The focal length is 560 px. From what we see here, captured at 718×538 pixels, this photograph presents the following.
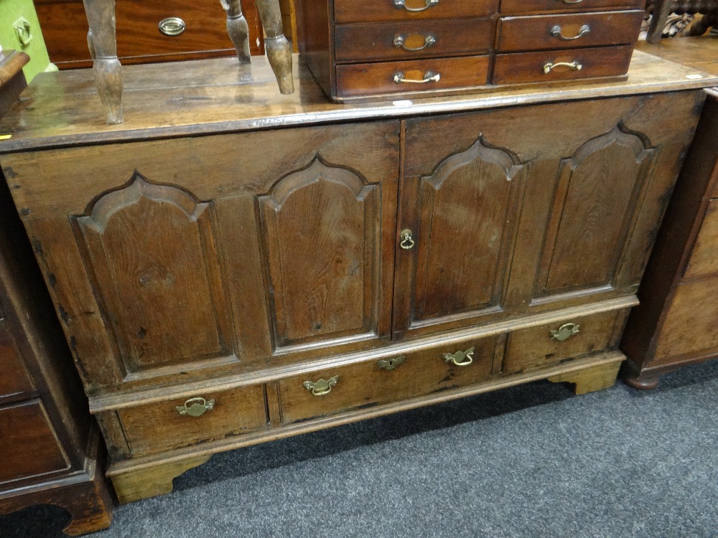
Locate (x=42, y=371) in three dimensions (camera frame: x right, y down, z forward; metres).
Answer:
(-0.69, 0.22, 1.22)

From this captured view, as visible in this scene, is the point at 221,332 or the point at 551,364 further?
the point at 551,364

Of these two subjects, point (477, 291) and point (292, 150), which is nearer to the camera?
point (292, 150)

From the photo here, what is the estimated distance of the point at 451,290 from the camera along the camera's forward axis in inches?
58.4

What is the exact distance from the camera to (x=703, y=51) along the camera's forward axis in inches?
63.7

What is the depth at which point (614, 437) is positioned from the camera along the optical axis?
170 centimetres

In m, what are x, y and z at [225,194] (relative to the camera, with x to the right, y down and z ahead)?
(-0.28, -0.16, 1.17)

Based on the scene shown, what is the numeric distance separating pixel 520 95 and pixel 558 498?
1071mm

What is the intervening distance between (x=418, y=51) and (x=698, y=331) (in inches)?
50.2

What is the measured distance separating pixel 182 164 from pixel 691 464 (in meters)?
1.60

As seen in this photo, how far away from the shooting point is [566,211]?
1.45m

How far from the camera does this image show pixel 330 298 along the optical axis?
1.39 meters

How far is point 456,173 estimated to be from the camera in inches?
50.8

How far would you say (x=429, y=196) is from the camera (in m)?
1.31

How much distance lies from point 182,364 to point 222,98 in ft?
2.10

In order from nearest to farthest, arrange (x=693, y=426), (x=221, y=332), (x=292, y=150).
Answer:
(x=292, y=150) < (x=221, y=332) < (x=693, y=426)

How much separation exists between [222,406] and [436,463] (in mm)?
640

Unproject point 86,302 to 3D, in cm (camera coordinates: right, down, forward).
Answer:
(-59, 7, 121)

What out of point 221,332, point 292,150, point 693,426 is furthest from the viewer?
point 693,426

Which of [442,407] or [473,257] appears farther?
[442,407]

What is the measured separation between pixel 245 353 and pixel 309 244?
1.09ft

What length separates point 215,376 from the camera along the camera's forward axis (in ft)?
4.63

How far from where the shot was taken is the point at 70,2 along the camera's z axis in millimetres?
2066
